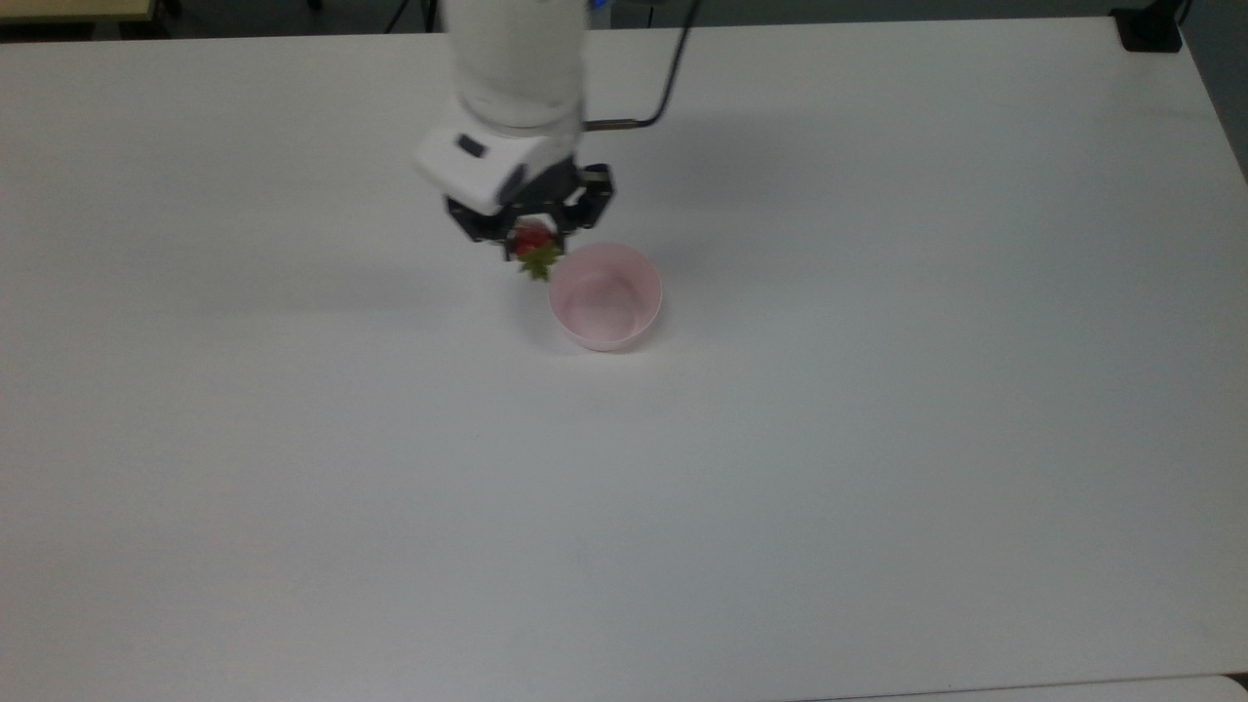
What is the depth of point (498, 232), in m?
0.735
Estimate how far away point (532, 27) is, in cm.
49.3
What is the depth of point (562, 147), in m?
0.602
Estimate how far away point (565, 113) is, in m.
0.572
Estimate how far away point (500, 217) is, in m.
0.720
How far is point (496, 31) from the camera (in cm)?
49.6
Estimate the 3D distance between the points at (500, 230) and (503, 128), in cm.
16.7
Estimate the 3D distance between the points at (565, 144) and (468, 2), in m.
0.134
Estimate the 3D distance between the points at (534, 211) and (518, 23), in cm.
23.8
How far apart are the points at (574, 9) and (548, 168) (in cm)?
14.6
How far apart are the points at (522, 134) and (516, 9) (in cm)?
10.3
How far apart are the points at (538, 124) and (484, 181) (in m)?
0.052
